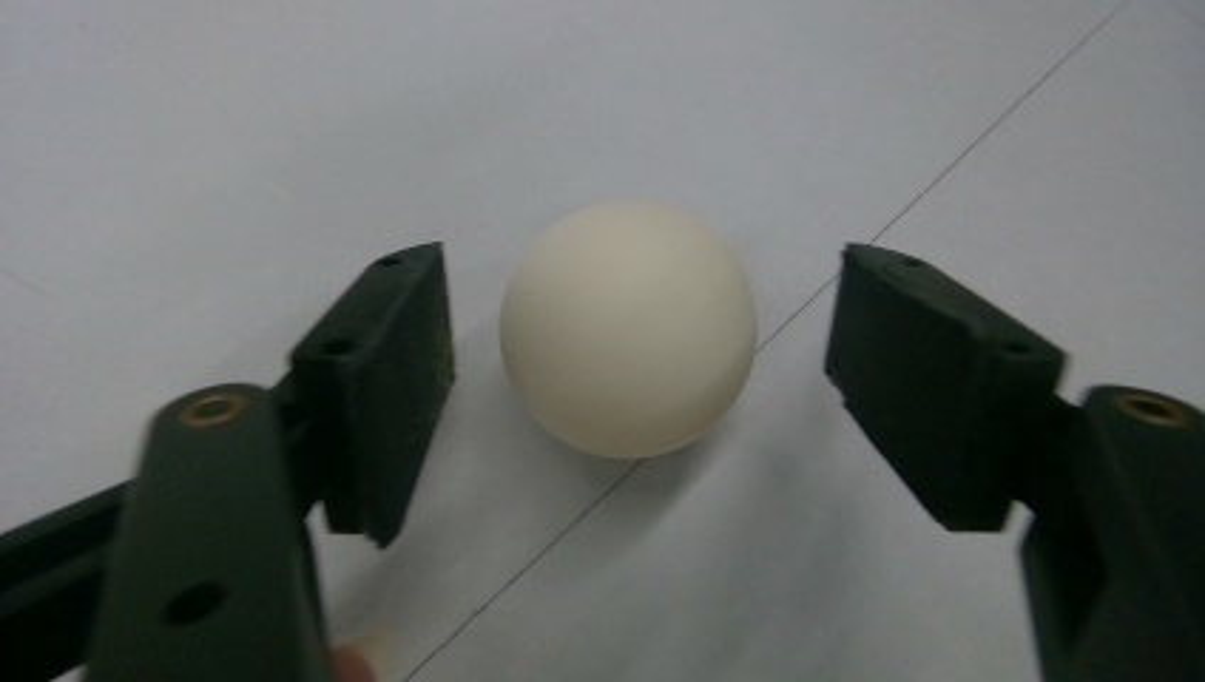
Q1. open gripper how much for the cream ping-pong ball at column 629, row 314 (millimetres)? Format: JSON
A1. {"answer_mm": 37}

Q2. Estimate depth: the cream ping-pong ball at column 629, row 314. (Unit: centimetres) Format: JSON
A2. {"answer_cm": 8.3}

